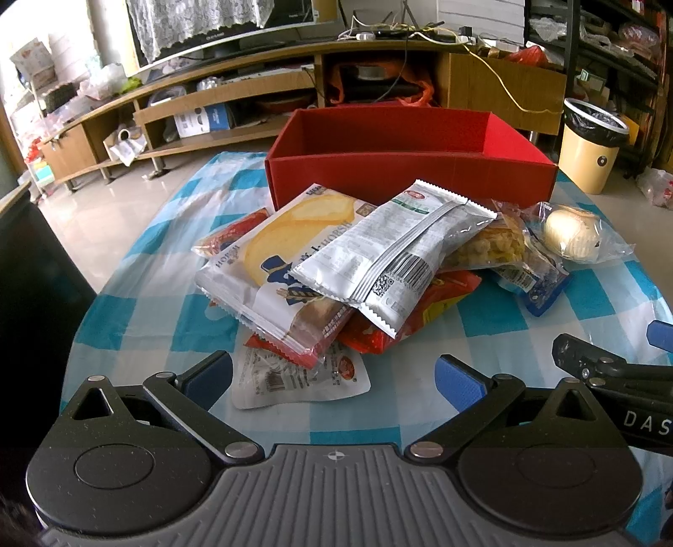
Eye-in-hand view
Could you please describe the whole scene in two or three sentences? A pile of packaged items lies on a table with a blue and white checked cloth, in front of a red box. Black gripper arms with blue pads reach in from the bottom of the view. Behind the table are a long wooden unit with a screen on it, a dark shelving rack and a bin.
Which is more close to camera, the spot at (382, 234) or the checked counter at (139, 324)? spot at (382, 234)
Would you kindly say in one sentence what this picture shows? It shows a robot gripper facing a heap of wrapped packets on a checked tablecloth, with a red box behind them.
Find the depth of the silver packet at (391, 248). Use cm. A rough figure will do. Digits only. 17
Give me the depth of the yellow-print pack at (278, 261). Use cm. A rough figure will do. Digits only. 19
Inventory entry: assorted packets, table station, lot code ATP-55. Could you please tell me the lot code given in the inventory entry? The lot code is ATP-55.
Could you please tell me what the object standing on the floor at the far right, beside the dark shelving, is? A cream bin with a black liner.
